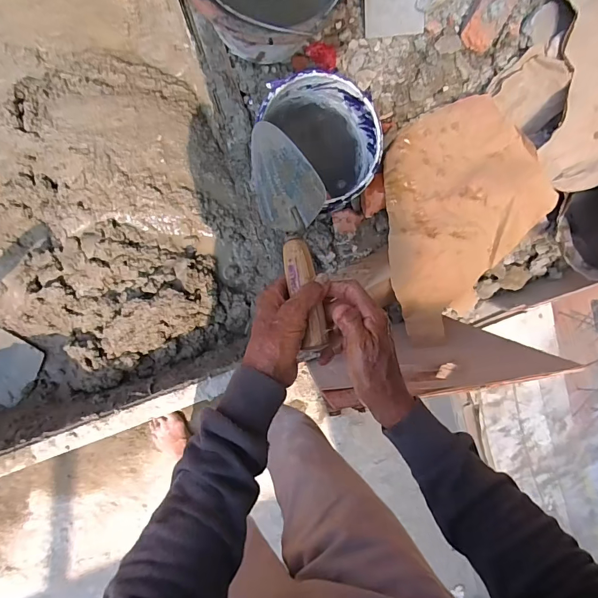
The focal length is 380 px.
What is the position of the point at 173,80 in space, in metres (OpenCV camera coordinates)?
(-0.301, -0.521, 0.907)

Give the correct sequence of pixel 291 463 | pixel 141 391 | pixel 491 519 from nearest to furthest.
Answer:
pixel 491 519, pixel 291 463, pixel 141 391

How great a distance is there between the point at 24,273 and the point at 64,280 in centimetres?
17.4

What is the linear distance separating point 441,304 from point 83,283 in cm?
75.5

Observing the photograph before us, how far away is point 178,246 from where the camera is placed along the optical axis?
0.879 metres

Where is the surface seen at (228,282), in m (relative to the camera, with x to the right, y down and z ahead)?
(-0.169, -0.040, 0.908)

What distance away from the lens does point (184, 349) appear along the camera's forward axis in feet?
2.792

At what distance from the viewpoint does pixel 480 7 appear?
581mm

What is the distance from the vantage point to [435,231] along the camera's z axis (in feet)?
2.334

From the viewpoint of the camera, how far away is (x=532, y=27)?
596 millimetres

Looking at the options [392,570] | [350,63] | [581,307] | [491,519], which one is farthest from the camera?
[581,307]

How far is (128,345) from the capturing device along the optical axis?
80.3 cm

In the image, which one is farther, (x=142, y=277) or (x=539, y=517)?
(x=142, y=277)

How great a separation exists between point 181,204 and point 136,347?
1.088 feet

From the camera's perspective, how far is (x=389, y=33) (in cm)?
64.5

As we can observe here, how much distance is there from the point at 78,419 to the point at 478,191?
856mm

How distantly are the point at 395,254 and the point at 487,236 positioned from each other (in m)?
0.168

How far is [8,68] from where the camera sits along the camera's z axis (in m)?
0.874

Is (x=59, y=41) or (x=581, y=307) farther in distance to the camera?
(x=581, y=307)

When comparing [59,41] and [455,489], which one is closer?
[455,489]

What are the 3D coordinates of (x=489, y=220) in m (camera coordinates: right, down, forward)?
(0.346, -0.142, 0.691)

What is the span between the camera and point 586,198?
33.56 inches

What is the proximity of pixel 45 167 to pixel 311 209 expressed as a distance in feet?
2.377
